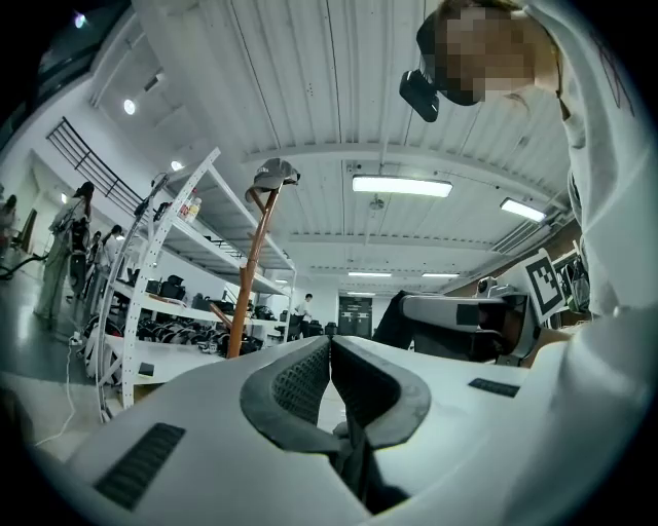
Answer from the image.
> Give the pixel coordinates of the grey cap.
(273, 175)
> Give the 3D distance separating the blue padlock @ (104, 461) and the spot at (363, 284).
I can't find the blue padlock in this picture.
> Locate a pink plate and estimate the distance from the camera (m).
No pink plate in view, so I can't say.
